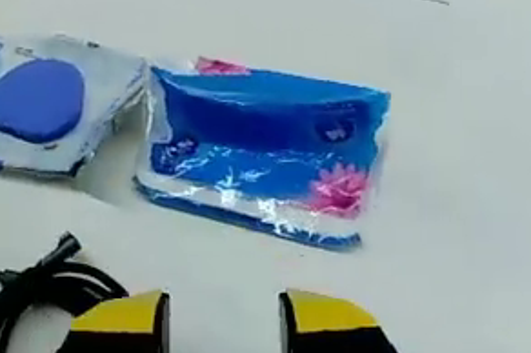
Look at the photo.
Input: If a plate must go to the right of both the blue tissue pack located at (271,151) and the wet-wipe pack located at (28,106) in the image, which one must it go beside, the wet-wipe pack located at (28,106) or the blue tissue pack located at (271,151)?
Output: the blue tissue pack
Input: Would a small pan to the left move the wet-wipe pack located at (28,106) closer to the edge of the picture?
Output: no
